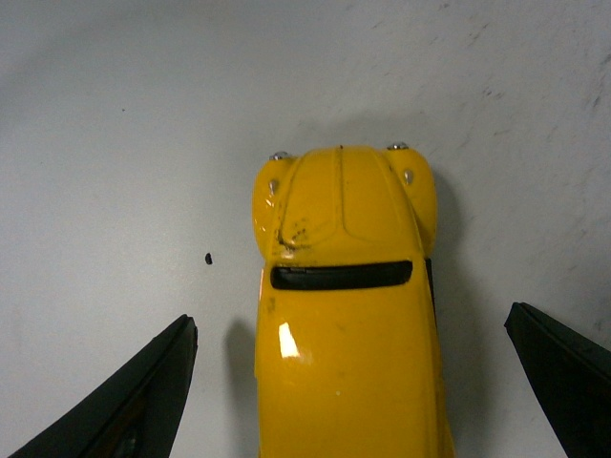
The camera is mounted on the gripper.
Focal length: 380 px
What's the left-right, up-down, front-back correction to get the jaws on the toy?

0.0 inches right, then 0.7 inches up, then 0.6 inches back

